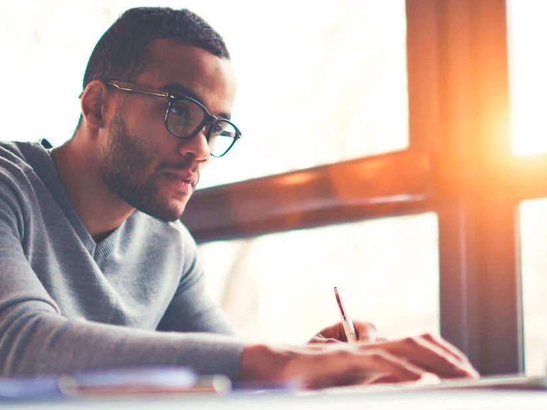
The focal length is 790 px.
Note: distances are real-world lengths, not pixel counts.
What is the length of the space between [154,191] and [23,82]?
1.25m

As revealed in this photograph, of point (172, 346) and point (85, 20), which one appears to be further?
point (85, 20)

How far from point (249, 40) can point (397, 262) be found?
2.30ft

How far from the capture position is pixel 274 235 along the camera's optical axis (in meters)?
1.89

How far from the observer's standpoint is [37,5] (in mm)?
2498

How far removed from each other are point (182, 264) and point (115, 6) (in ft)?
3.20

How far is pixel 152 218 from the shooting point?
1640 mm

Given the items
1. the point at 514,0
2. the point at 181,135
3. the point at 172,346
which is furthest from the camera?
the point at 514,0

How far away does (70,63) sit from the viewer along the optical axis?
7.78 ft

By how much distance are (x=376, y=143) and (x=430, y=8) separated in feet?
1.03

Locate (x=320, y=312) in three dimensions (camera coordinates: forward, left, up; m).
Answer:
(1.83, -0.11, -0.25)

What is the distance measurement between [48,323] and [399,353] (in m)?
0.36

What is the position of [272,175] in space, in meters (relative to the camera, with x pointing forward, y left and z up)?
(1.88, 0.00, 0.07)

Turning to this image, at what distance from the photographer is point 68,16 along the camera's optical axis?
2.38 m

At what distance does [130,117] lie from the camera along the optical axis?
4.73 feet

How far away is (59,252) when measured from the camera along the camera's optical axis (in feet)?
4.29

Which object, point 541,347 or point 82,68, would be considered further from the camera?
point 82,68

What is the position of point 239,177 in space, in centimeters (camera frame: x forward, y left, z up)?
(197, 8, 7)

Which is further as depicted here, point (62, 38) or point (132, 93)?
point (62, 38)

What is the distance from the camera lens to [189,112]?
1377mm

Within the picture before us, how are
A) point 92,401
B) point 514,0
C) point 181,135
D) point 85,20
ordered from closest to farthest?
point 92,401
point 181,135
point 514,0
point 85,20

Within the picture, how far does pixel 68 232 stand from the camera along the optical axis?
1319 mm

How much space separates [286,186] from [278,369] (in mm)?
1137
